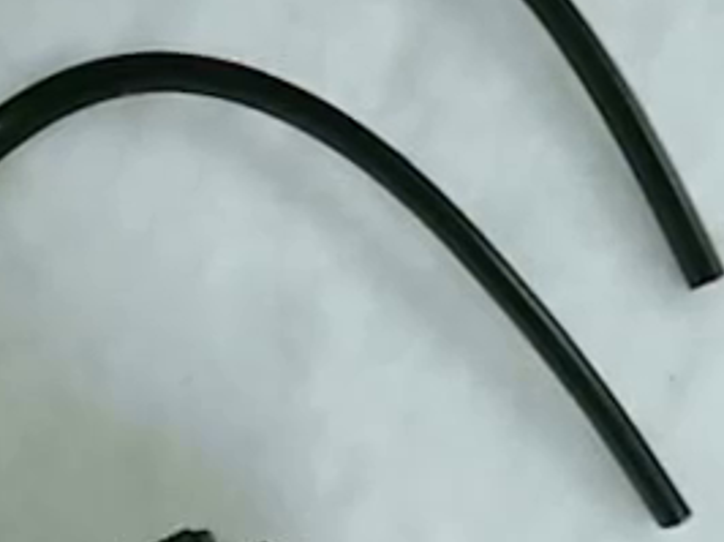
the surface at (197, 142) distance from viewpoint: 14 cm
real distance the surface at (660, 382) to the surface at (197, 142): 6 cm
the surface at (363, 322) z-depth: 14 cm
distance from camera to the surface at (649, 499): 13 cm
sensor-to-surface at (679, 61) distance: 14 cm
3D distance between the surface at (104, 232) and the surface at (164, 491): 3 cm
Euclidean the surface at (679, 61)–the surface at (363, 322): 5 cm
